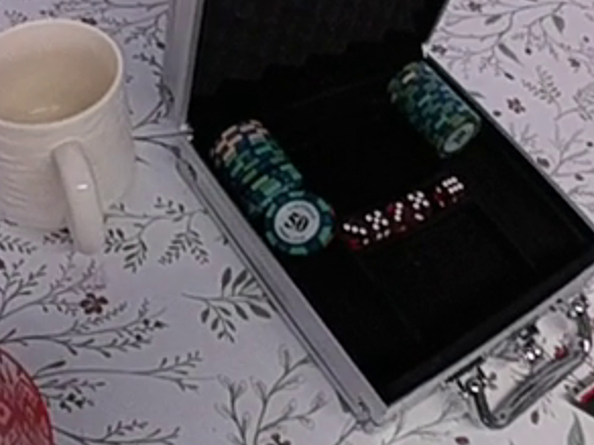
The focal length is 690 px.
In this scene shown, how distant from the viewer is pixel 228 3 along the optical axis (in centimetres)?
35.8

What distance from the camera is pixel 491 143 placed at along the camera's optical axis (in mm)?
469

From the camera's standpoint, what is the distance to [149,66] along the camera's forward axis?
1.616 feet

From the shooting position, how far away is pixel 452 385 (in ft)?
1.241

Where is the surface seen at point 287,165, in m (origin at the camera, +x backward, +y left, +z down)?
(-0.400, 0.005, -0.033)

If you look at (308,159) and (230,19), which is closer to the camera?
(230,19)

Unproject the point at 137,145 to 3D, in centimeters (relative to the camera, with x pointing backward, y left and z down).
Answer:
(-44.7, 10.5, -5.1)

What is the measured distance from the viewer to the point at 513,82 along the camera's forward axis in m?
0.553

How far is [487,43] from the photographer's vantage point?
58.0 centimetres

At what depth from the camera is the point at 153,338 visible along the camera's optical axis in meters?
0.368

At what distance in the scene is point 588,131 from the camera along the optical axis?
534 mm

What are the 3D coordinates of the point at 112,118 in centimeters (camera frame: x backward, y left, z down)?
(-36.8, 10.1, -5.6)

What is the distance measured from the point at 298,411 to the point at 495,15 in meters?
0.431

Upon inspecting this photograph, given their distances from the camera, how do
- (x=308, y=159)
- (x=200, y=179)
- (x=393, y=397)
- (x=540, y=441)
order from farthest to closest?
(x=308, y=159)
(x=200, y=179)
(x=540, y=441)
(x=393, y=397)

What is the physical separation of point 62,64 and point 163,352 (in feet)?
0.600

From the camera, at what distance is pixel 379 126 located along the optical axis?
1.546ft

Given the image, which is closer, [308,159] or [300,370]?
[300,370]

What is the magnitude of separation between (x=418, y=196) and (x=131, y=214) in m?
0.178

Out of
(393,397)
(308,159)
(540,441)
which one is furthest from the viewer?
(308,159)

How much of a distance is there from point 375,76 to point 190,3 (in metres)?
0.178

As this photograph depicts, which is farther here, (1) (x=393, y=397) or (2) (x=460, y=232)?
(2) (x=460, y=232)

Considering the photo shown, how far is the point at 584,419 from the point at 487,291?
100mm

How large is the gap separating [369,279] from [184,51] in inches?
6.38
